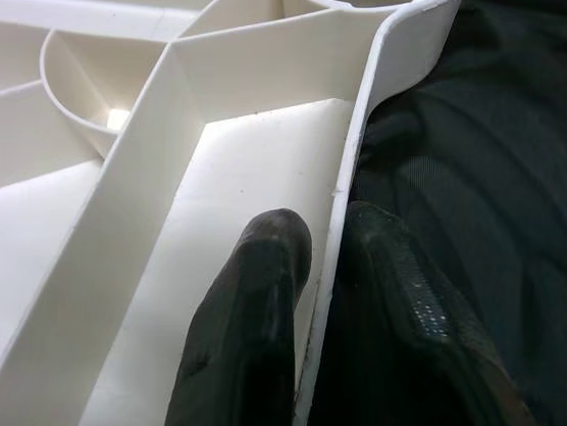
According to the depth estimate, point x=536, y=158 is 118mm from the camera.
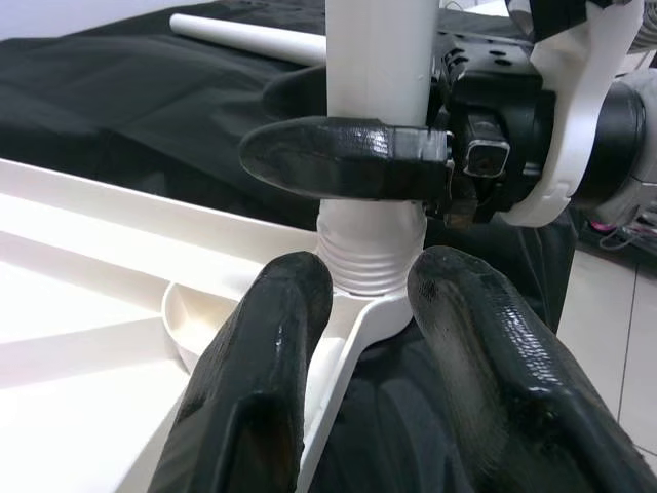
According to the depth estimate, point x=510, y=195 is 147mm from the camera.
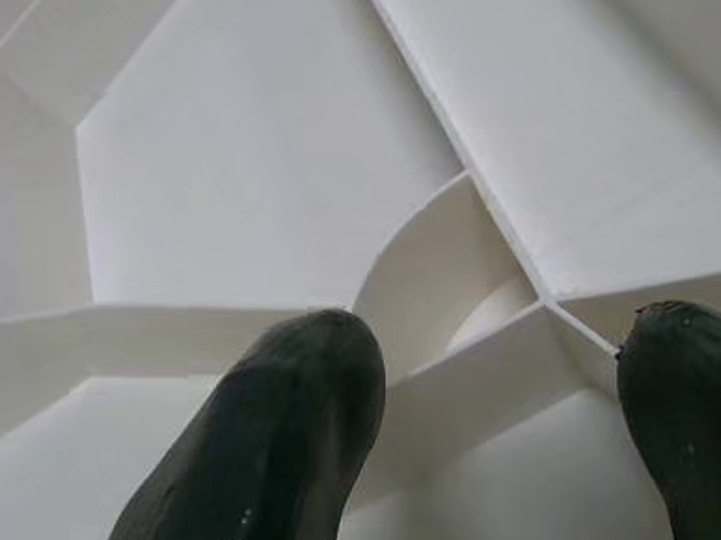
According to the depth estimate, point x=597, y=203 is 142mm from the camera.
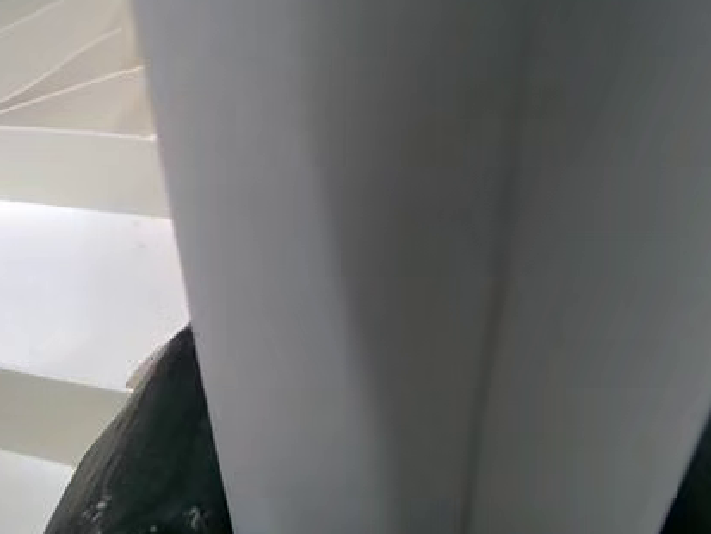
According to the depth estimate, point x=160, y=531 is 56mm from the camera.
